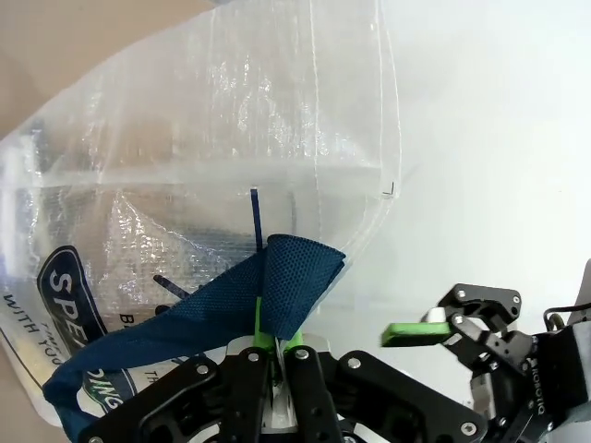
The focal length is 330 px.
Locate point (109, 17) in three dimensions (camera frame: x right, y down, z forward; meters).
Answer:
(-0.184, -0.217, 0.262)

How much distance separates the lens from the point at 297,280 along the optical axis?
11.7 centimetres

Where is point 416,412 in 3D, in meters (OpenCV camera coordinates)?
(0.035, 0.049, 0.077)

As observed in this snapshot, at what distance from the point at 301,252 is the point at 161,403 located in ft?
0.228

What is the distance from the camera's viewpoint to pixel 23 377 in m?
0.197

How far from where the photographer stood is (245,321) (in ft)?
0.432

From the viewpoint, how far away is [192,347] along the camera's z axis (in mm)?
137

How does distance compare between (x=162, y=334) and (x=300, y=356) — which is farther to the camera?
(x=162, y=334)

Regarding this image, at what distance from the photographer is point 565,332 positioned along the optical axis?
137mm

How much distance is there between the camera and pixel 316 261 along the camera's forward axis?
0.121 meters

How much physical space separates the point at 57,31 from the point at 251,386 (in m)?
0.328

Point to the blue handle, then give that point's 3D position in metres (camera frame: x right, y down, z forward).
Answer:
[278,277], at (-0.003, 0.017, 0.118)

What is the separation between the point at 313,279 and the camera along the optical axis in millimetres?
119

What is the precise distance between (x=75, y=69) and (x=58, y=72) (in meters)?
0.019

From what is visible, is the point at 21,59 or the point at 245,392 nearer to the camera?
the point at 245,392

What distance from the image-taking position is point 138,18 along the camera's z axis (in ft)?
0.968

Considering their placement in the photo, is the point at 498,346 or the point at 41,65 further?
the point at 41,65

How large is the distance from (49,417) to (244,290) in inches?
10.29
